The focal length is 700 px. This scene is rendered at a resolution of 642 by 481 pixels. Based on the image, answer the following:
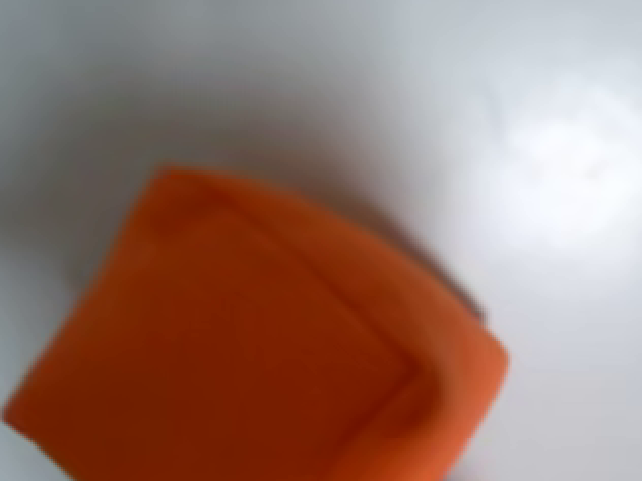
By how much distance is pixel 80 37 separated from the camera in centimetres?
15.2

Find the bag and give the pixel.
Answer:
[259,386]

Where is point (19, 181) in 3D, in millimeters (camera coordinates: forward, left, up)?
(167, 65, 12)

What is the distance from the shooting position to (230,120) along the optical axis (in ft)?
0.51

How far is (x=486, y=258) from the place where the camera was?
15.8 centimetres

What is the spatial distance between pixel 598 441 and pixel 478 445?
1.25 inches

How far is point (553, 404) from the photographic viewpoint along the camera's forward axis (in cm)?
17.2

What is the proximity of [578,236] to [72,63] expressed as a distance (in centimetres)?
11.2

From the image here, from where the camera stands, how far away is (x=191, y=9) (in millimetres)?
146

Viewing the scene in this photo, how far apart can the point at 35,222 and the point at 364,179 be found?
0.245ft

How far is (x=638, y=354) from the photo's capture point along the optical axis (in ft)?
0.54

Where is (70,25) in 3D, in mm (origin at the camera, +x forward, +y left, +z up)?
(151, 48, 42)

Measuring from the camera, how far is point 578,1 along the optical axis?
0.440 feet

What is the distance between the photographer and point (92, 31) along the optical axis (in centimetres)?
15.1

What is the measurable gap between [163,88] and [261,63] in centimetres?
2.1
